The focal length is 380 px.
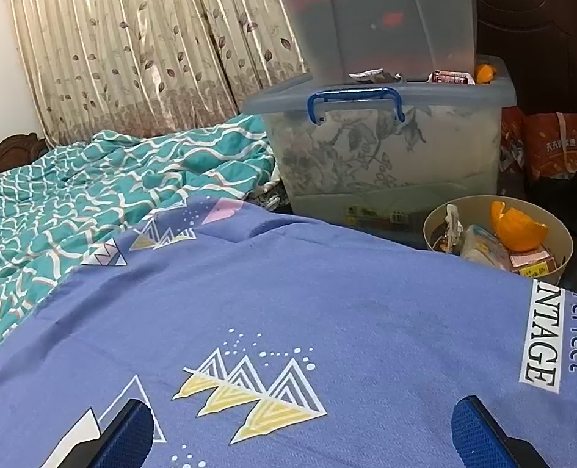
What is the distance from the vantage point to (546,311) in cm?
28.9

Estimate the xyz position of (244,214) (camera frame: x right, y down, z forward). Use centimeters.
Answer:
(-7.2, -3.3, 61.3)

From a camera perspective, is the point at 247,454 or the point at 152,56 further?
the point at 152,56

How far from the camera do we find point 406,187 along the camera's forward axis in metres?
0.60

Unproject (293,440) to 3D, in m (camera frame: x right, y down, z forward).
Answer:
(0.003, 0.150, 0.245)

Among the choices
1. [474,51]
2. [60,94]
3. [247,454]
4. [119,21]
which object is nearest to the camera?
[247,454]

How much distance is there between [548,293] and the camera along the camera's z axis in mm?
303

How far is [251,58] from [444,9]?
94.8 cm

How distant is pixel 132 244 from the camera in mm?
601

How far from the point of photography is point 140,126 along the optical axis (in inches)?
67.50

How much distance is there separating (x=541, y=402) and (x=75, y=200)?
1440mm

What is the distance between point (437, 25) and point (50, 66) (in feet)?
7.14

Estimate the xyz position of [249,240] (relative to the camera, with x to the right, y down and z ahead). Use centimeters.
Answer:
(-5.4, 0.9, 51.4)

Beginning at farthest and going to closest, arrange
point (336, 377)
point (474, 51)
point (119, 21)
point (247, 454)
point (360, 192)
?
point (119, 21), point (360, 192), point (474, 51), point (336, 377), point (247, 454)

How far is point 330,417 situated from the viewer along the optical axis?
25.5 centimetres

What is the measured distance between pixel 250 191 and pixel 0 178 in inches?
71.46

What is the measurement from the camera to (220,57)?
134.1 centimetres

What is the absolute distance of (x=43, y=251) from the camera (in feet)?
2.86

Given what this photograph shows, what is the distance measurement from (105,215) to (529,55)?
4.777 ft

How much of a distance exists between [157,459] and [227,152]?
772mm

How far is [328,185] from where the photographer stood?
0.68 metres

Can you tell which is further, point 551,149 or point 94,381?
point 551,149

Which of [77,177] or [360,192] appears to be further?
[77,177]
